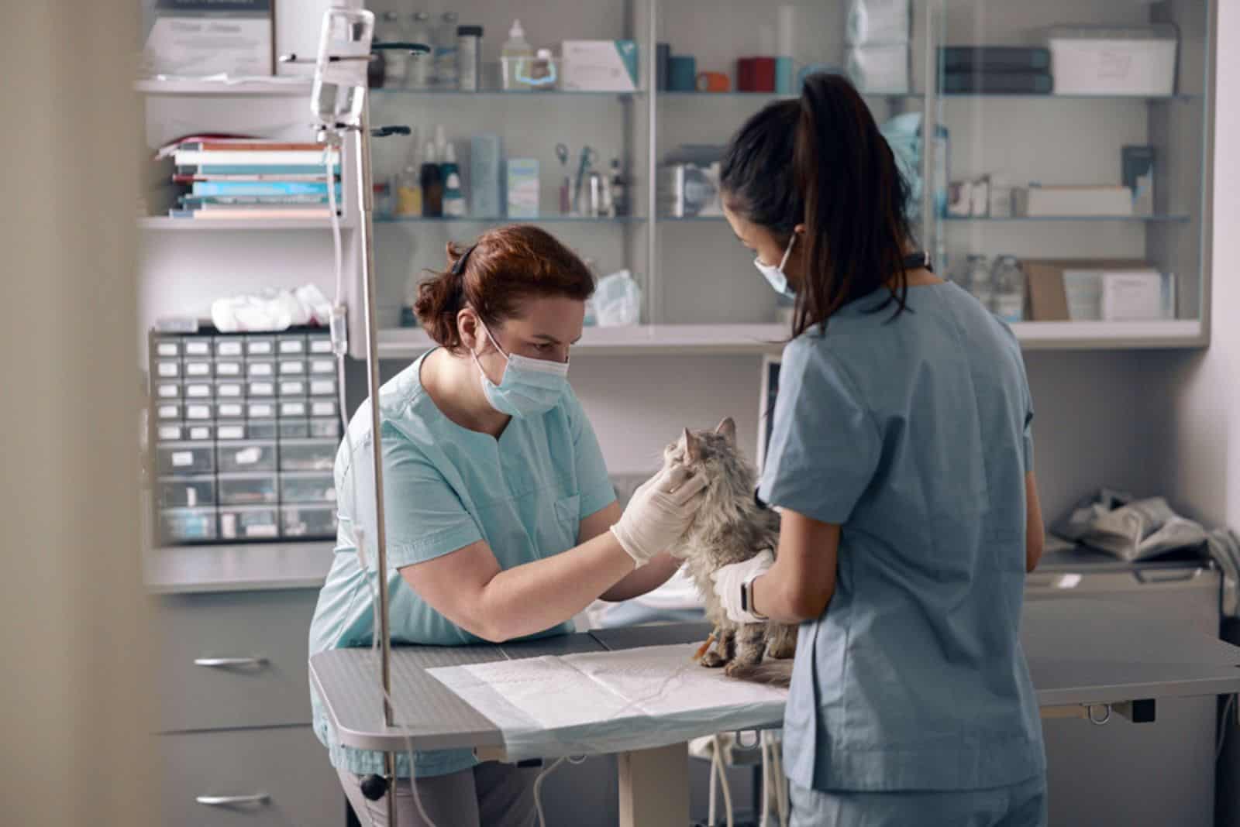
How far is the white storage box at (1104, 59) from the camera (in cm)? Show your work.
Edge pixels: (1050, 63), (1176, 63)
Real span ≈ 33.0 cm
Apparent span = 1176 − 1050 = 126 px
Focal length ≈ 1260 px
Depth = focal length × real span ÷ apparent span = 1260 × 33.0 ÷ 126 = 330.0 cm
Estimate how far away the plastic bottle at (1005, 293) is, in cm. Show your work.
Edge pixels: (1009, 255), (1007, 321)
Real span ≈ 17.3 cm
Apparent span = √((1009 − 1007)² + (321 − 255)²) = 66 px
Depth = focal length × real span ÷ apparent span = 1260 × 17.3 ÷ 66 = 330.3 cm
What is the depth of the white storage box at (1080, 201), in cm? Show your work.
Edge pixels: (1013, 201), (1133, 201)
Real span ≈ 31.8 cm
Apparent span = 1133 − 1013 = 120 px
Depth = focal length × real span ÷ apparent span = 1260 × 31.8 ÷ 120 = 333.9 cm
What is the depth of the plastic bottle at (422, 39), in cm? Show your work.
Edge pixels: (420, 12), (420, 89)
Real span ≈ 18.8 cm
Apparent span = 89 − 12 = 77 px
Depth = focal length × real span ÷ apparent span = 1260 × 18.8 ÷ 77 = 307.6 cm
